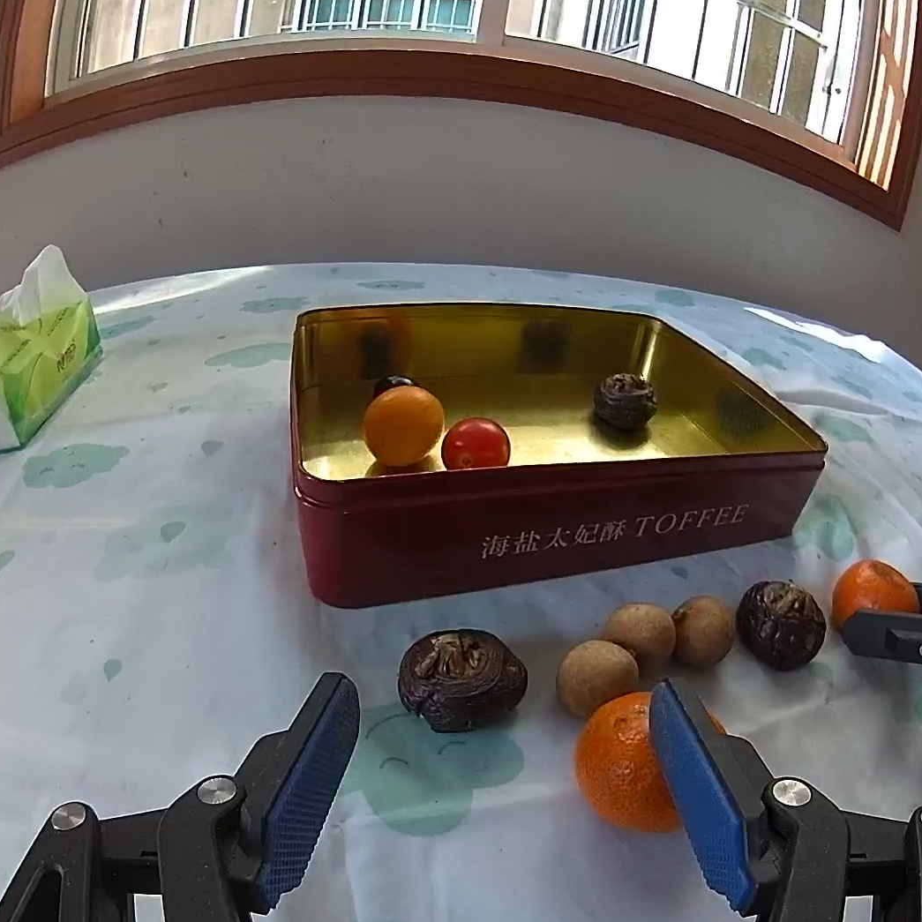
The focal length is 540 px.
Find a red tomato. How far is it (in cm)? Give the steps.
Location: (475, 444)
Edges: (442, 443), (510, 443)
Size in the image = 510 - 442 = 68 px
Real size ≈ 2.9 cm
Distance from the camera = focal length · real size / size in the image = 540 · 2.9 / 68 = 23.0 cm
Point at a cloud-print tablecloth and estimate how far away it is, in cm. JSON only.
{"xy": [59, 605], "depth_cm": 15.6}
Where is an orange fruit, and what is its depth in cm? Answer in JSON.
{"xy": [403, 424], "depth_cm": 22.9}
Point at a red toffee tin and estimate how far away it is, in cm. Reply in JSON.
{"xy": [553, 543], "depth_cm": 19.3}
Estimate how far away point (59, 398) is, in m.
0.26
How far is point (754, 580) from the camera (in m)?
0.22
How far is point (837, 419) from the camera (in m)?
0.39
